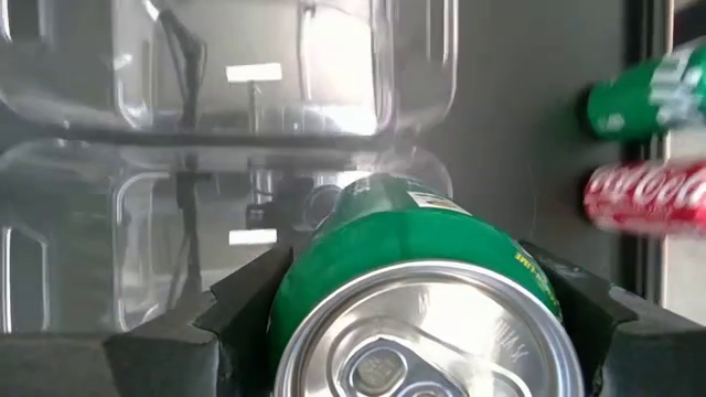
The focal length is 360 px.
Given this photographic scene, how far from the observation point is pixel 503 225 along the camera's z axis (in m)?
0.355

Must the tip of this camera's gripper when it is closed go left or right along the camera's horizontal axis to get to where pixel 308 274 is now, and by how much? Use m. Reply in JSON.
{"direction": "left", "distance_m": 0.021}

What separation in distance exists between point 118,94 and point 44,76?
5.4 centimetres

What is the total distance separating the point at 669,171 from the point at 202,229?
391 mm

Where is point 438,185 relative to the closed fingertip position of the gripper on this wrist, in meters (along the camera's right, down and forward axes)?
(0.065, -0.031, 0.231)

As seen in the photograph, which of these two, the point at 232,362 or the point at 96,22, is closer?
the point at 232,362

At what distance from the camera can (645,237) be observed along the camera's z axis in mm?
365

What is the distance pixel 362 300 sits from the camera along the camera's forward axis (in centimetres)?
6.7

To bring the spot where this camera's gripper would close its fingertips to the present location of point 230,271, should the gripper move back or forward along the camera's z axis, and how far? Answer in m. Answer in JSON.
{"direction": "forward", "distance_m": 0.198}

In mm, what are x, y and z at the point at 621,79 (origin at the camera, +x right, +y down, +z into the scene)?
(243, -110, 326)

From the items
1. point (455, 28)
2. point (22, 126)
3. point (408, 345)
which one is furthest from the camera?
point (455, 28)

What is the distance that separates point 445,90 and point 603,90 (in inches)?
6.12

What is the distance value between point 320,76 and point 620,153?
324mm

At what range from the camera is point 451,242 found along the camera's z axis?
0.236 ft

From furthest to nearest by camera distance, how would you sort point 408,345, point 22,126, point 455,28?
point 455,28, point 22,126, point 408,345

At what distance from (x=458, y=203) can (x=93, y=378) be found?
0.332m

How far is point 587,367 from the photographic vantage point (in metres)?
0.067

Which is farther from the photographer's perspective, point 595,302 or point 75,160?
point 75,160

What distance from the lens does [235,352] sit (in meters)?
0.069

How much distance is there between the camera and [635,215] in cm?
30.3

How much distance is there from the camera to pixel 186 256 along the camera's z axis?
0.300 metres

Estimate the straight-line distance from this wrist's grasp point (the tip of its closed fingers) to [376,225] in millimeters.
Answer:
36

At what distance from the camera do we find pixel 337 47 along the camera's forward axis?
31.9 centimetres

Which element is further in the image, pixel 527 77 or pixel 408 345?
pixel 527 77

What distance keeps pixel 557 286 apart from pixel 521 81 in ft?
1.083

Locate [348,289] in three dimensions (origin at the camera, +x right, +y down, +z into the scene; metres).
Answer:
(-0.002, 0.017, 0.066)

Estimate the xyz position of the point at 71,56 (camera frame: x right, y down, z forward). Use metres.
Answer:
(-0.229, -0.113, 0.280)
